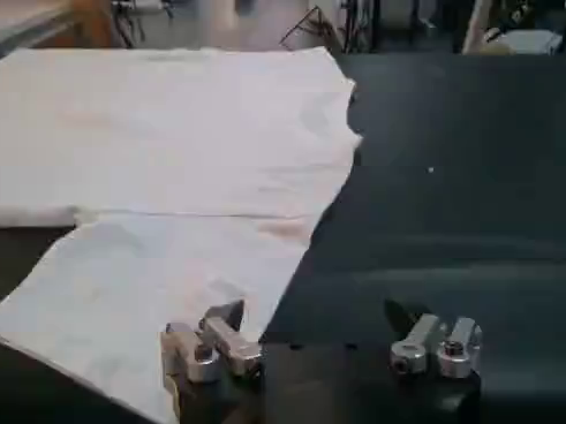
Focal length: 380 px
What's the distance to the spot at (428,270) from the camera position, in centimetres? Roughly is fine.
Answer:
Looks like 29 centimetres.
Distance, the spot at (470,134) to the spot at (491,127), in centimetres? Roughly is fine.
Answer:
It comes to 3 centimetres.
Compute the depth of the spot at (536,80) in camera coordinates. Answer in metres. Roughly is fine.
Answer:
It's 0.55 metres away.
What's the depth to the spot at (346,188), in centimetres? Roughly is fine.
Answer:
Approximately 38 centimetres.
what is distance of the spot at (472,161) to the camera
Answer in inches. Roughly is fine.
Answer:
Estimated at 16 inches.
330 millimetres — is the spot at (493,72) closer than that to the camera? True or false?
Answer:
false
